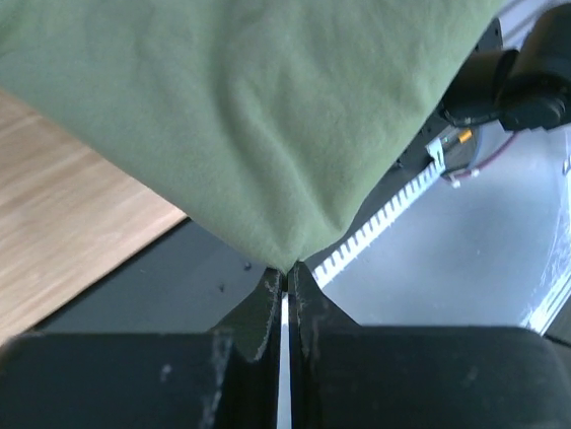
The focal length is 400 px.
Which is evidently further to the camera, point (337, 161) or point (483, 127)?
point (483, 127)

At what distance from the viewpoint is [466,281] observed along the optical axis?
0.511 meters

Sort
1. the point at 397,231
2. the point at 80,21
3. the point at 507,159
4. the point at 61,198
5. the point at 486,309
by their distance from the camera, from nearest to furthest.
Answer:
the point at 80,21 → the point at 61,198 → the point at 397,231 → the point at 507,159 → the point at 486,309

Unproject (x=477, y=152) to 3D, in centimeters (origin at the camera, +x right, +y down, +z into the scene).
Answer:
(22.9, -7.4, 46.8)

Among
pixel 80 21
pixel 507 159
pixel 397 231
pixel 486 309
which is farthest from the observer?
pixel 486 309

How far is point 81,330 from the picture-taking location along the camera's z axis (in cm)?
24.9

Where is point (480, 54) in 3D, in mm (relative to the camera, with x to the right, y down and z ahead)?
(178, -146, 357)

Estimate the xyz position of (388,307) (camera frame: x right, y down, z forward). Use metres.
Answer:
(0.113, 0.102, 0.428)

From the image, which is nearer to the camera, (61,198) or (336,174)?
(336,174)

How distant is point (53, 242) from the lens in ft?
0.763

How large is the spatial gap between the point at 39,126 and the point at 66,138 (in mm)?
14

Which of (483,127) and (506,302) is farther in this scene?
(506,302)

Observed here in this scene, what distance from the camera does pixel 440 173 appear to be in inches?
17.00

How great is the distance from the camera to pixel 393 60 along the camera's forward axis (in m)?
0.199

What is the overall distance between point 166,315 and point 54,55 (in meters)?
0.172

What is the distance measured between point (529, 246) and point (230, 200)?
597 millimetres

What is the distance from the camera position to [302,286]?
0.113 m

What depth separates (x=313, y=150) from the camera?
0.179 metres

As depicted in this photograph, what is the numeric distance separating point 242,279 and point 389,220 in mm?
170

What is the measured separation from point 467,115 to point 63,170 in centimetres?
34.0

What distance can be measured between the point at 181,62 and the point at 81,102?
5.3 cm

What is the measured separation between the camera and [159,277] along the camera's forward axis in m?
0.271

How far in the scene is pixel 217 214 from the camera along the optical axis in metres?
0.168
